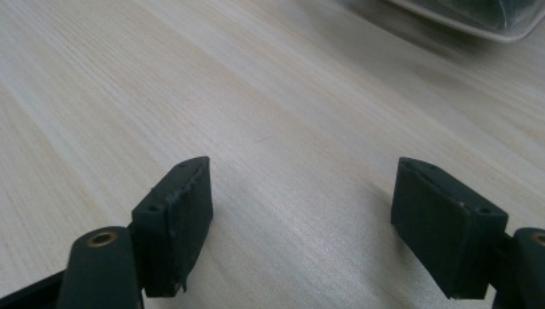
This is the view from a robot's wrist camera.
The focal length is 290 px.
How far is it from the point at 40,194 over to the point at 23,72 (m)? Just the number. 0.07
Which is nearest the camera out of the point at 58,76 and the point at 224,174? point at 224,174
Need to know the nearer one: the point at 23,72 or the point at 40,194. point at 40,194
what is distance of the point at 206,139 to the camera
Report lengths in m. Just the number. 0.12
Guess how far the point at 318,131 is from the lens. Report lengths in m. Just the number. 0.12
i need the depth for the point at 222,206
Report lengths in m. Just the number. 0.11
